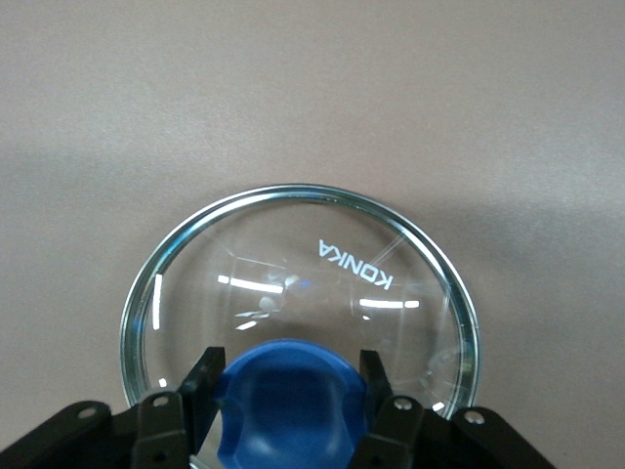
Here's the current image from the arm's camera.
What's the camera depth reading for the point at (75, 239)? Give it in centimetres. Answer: 20.4 cm.
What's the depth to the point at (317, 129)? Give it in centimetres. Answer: 19.1 cm.
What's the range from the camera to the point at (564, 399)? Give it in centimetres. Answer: 20.5 cm.
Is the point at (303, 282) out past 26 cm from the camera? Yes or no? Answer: No.
